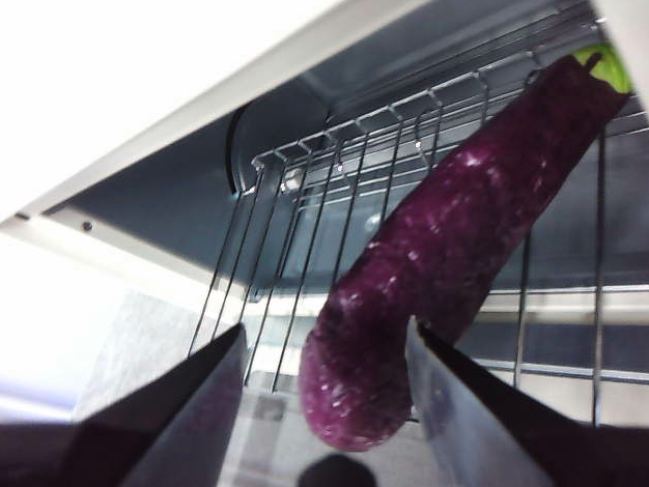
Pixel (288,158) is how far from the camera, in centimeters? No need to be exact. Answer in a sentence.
The depth of pixel (288,158) is 37 centimetres.
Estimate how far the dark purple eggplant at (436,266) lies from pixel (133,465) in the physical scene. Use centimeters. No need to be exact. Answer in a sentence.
Going straight from pixel (133,465) to the dark purple eggplant at (436,266) covers 9 centimetres.
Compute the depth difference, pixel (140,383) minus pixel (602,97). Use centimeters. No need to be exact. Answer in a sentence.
The distance from the camera to pixel (140,383) exceeds that to pixel (602,97) by 32 centimetres.
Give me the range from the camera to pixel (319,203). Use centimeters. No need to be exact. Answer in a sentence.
The estimated depth of pixel (319,203) from the camera is 36 centimetres.
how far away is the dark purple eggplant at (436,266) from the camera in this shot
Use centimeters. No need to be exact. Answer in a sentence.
The z-distance from the camera to the dark purple eggplant at (436,266) is 14 centimetres.
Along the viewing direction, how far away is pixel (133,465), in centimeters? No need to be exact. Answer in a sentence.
Pixel (133,465) appears at a camera distance of 7 centimetres.
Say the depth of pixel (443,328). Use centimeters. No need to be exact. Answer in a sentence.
From the look of it, pixel (443,328) is 14 centimetres from the camera.
